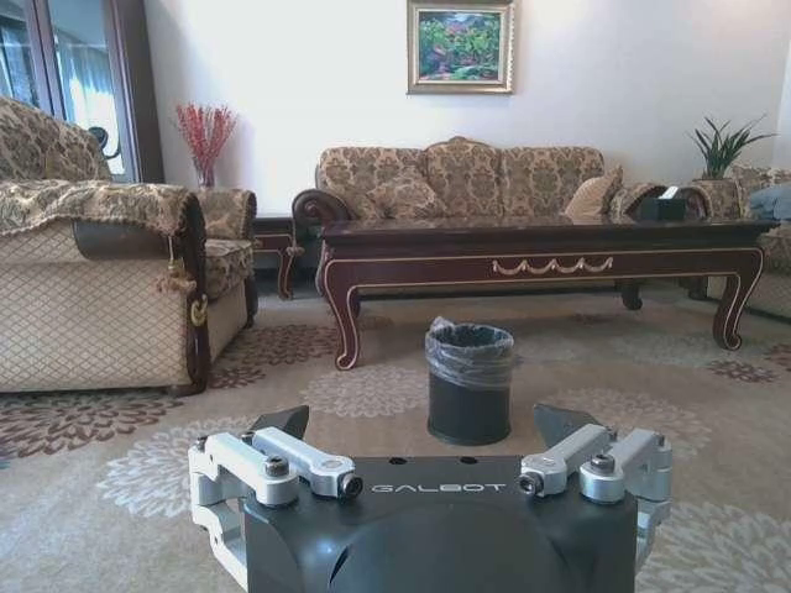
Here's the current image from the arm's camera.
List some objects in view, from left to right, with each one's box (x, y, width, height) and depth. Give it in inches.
1. beige patterned armchair: [0, 99, 257, 295], 56.6 in
2. dark wooden cabinet: [0, 0, 164, 182], 119.8 in
3. patterned throw pillow: [44, 147, 54, 35], 70.5 in
4. wooden side table: [253, 217, 51, 83], 114.1 in
5. floral patterned sofa: [293, 137, 372, 89], 134.9 in
6. dark wooden coffee table: [319, 216, 457, 153], 68.6 in
7. patterned throw pillow: [342, 193, 42, 27], 115.7 in
8. patterned throw pillow: [366, 167, 80, 52], 126.1 in
9. gold framed painting: [408, 0, 109, 94], 138.8 in
10. black trash can: [425, 318, 89, 128], 46.8 in
11. patterned throw pillow: [564, 167, 59, 50], 123.1 in
12. black tissue box: [639, 196, 48, 25], 77.7 in
13. green potted plant: [690, 117, 85, 102], 141.5 in

